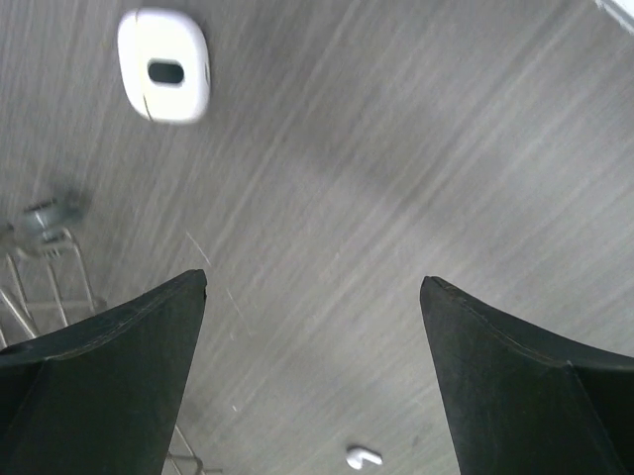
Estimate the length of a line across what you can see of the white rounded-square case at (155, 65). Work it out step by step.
True size ≈ 4.4 cm
Edges: (120, 65), (208, 65)
Size in the image = 208 - 120 = 88 px
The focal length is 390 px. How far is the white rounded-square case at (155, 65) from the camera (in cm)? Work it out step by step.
Depth = focal length · true size / size in the image = 390 · 4.4 / 88 = 19.5 cm
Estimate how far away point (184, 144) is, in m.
0.233
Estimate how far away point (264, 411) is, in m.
0.341
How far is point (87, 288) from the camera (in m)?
0.297
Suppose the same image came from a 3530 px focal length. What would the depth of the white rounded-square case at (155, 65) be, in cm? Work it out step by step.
Depth = focal length · true size / size in the image = 3530 · 4.4 / 88 = 176.5 cm
